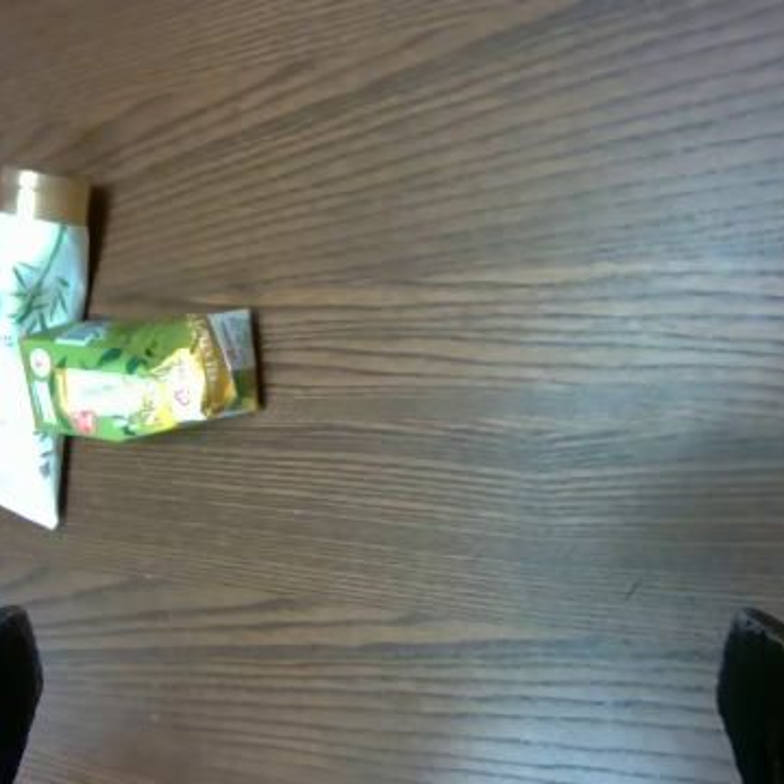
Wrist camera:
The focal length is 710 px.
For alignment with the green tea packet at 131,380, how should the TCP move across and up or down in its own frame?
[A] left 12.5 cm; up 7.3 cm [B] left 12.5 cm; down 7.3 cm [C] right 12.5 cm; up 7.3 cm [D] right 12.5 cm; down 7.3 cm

[B] left 12.5 cm; down 7.3 cm

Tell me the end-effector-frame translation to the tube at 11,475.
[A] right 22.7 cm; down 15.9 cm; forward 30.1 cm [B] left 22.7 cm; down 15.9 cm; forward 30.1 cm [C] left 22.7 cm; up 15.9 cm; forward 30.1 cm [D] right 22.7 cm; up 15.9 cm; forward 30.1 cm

[B] left 22.7 cm; down 15.9 cm; forward 30.1 cm

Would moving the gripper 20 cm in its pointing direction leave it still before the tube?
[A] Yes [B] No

[A] Yes

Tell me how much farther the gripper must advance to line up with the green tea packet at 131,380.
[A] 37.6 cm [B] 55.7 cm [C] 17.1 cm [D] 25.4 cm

[D] 25.4 cm

